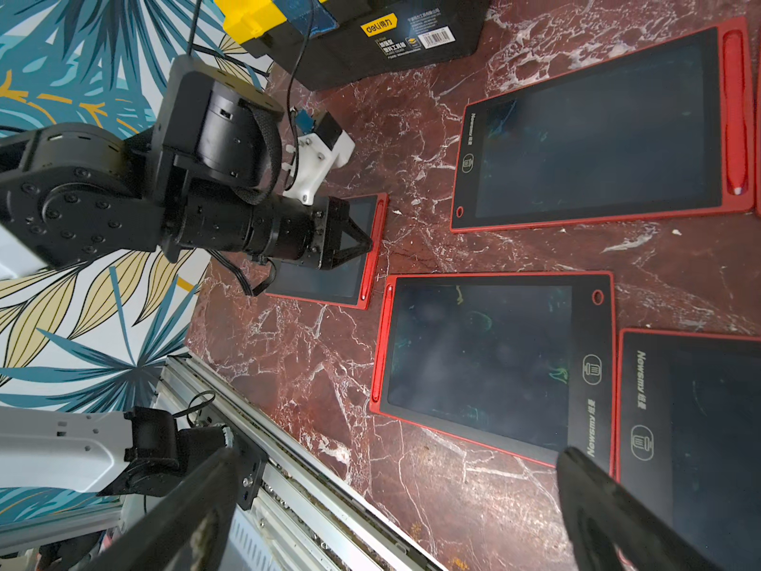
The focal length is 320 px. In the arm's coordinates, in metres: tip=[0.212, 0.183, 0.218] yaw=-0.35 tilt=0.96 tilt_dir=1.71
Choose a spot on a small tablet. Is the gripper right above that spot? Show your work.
Small tablet: at (493, 361)
Going straight down, the gripper lands at: (542, 429)
Gap right in the picture: about -0.033 m
Gap up in the picture: about 0.051 m
Picture right, in the arm's axes = (cos(yaw), sin(yaw)) = (cos(-0.35), sin(-0.35)) = (0.939, -0.343)
Picture up, in the arm's axes = (-sin(yaw), cos(yaw)) = (0.343, 0.939)
Move = gap right * picture right + gap up * picture up = -0.033 * (0.939, -0.343) + 0.051 * (0.343, 0.939) = (-0.013, 0.059) m
New position = tip + move = (0.212, 0.183) + (-0.013, 0.059) = (0.199, 0.242) m
Length of the move = sqrt((-0.013)^2 + 0.059^2) = 0.060 m
Lined up (within 0.02 m)? 0.060 >= 0.02, so no
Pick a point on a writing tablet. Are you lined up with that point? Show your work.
Writing tablet: at (626, 139)
Going straight down, the gripper lands at: (542, 429)
Gap right in the picture: about 0.097 m
Gap up in the picture: about 0.209 m
Picture right, in the arm's axes = (cos(yaw), sin(yaw)) = (cos(-0.35), sin(-0.35)) = (0.939, -0.343)
Picture up, in the arm's axes = (-sin(yaw), cos(yaw)) = (0.343, 0.939)
Move = gap right * picture right + gap up * picture up = 0.097 * (0.939, -0.343) + 0.209 * (0.343, 0.939) = (0.163, 0.163) m
New position = tip + move = (0.212, 0.183) + (0.163, 0.163) = (0.375, 0.346) m
Length of the move = sqrt(0.163^2 + 0.163^2) = 0.231 m
Lined up (within 0.02 m)? 0.231 >= 0.02, so no
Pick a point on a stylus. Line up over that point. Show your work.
Stylus: at (734, 74)
Going straight down, the gripper lands at: (542, 429)
Gap right in the picture: about 0.166 m
Gap up in the picture: about 0.228 m
Picture right, in the arm's axes = (cos(yaw), sin(yaw)) = (cos(-0.35), sin(-0.35)) = (0.939, -0.343)
Picture up, in the arm's axes = (-sin(yaw), cos(yaw)) = (0.343, 0.939)
Move = gap right * picture right + gap up * picture up = 0.166 * (0.939, -0.343) + 0.228 * (0.343, 0.939) = (0.234, 0.157) m
New position = tip + move = (0.212, 0.183) + (0.234, 0.157) = (0.446, 0.340) m
Length of the move = sqrt(0.234^2 + 0.157^2) = 0.282 m
Lined up before the move (within 0.02 m)? 0.282 >= 0.02, so no
